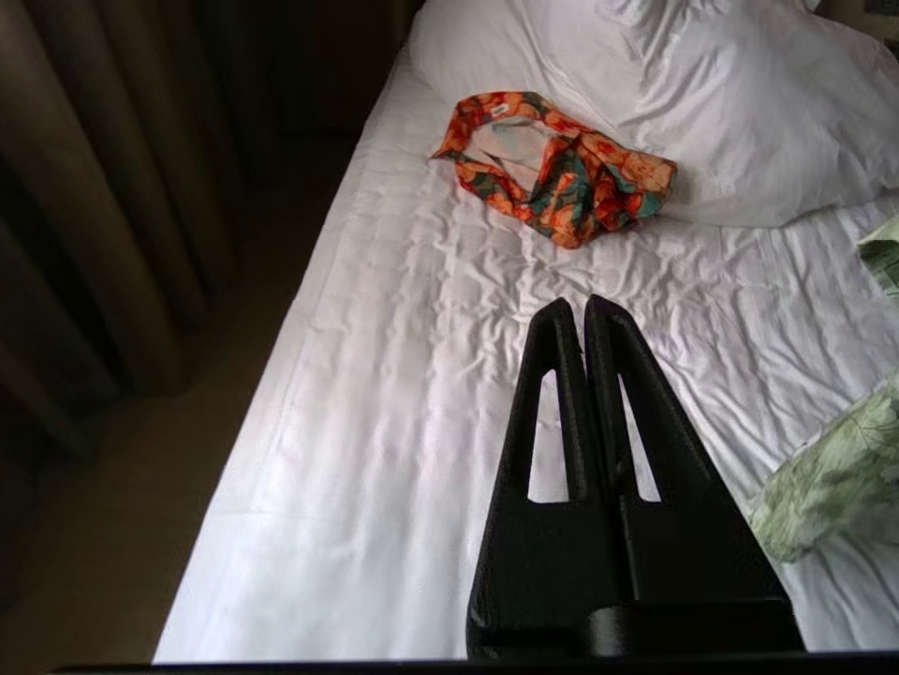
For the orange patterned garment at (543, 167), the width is 0.204 m.
